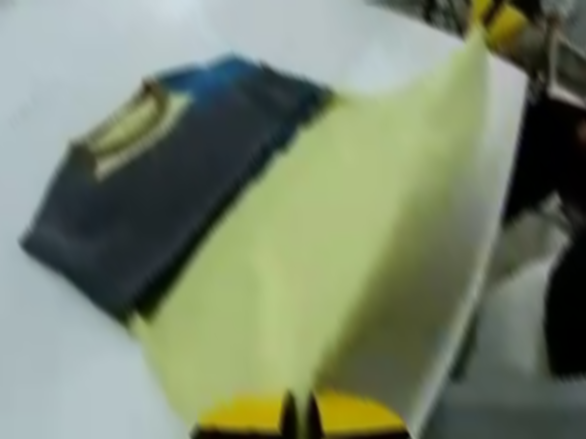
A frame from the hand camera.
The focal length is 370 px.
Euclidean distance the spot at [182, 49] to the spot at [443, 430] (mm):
527
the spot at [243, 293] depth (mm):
254
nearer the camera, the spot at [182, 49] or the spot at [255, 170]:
spot at [255, 170]
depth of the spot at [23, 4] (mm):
644
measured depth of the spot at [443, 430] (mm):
223
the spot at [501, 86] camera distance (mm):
461
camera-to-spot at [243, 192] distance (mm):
314
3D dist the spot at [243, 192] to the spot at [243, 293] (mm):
96
